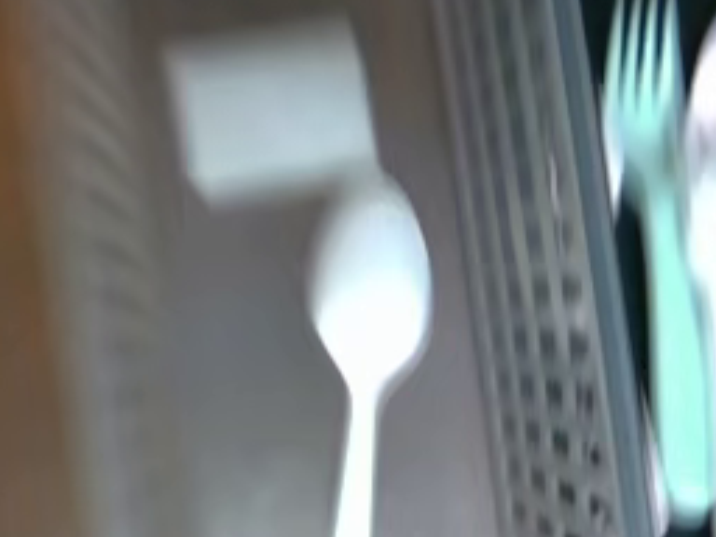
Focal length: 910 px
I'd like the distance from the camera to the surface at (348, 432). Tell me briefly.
Its depth is about 30.8 centimetres.
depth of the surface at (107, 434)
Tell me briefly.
About 29.8 centimetres from the camera.
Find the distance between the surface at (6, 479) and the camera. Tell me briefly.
About 29.2 centimetres from the camera.
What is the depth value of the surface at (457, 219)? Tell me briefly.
It's about 31.7 centimetres away.
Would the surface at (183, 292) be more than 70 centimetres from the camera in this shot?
no
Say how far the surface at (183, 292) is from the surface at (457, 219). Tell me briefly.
Estimated: 9.5 centimetres.
